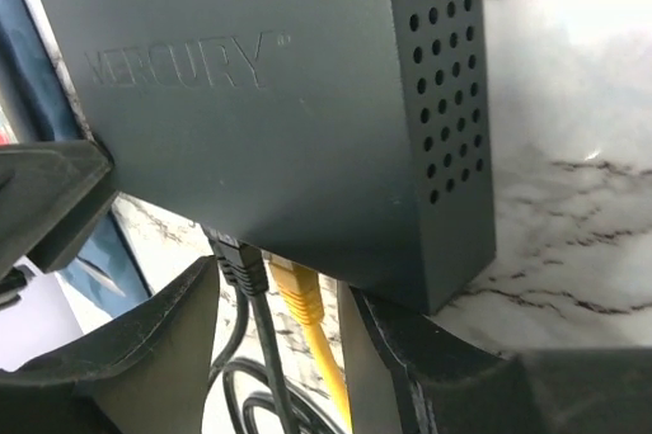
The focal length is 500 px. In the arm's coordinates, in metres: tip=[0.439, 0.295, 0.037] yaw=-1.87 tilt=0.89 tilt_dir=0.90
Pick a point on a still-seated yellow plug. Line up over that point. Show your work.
Still-seated yellow plug: pixel (298, 282)
Going straight down, the gripper lands at: (276, 267)
Gap right in the image ≈ 0.009 m
Gap up in the image ≈ -0.001 m
Image right, in the arm's axes = (cos(yaw), sin(yaw)) = (cos(-1.87), sin(-1.87)) = (-0.295, -0.956)
Image up, in the arm's axes = (-sin(yaw), cos(yaw)) = (0.956, -0.295)
Move = gap right × image right + gap up × image up = 0.009 × (-0.295, -0.956) + (-0.001) × (0.956, -0.295) = (-0.004, -0.008) m
Goal = tip + move = (0.439, 0.295) + (-0.004, -0.008) = (0.435, 0.287) m
Length of the move = √((-0.004)² + (-0.008)²) = 0.009 m
Already lined up (within 0.02 m)? 0.009 < 0.02, so yes
